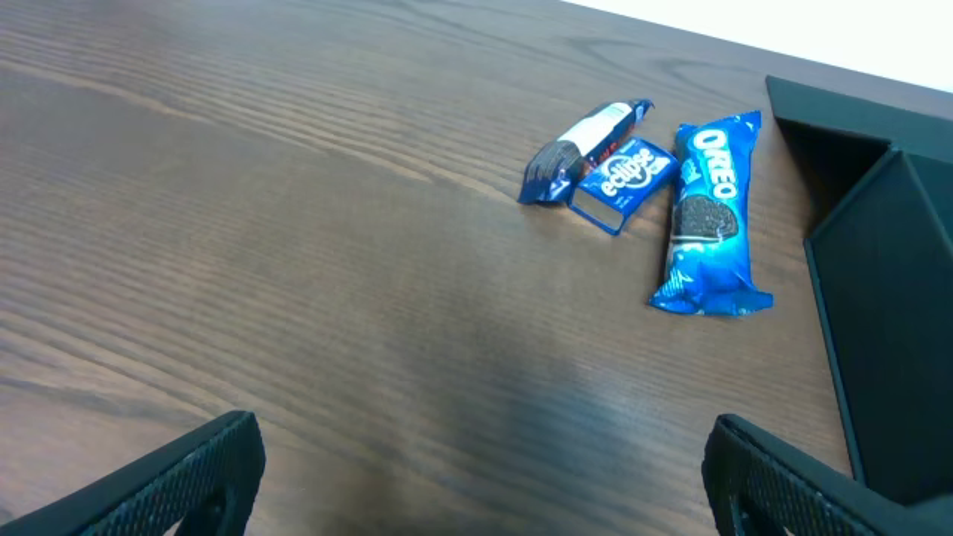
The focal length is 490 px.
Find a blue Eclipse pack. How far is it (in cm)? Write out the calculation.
Location: (641, 168)
Endpoints: (603, 164), (642, 201)
Apparent size = √((642 - 603)² + (201 - 164)²) = 54 px
True size ≈ 3.5 cm
Depth = focal length · true size / apparent size = 490 · 3.5 / 54 = 31.8 cm
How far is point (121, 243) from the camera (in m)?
0.259
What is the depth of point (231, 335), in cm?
23.2
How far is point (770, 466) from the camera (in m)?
0.074
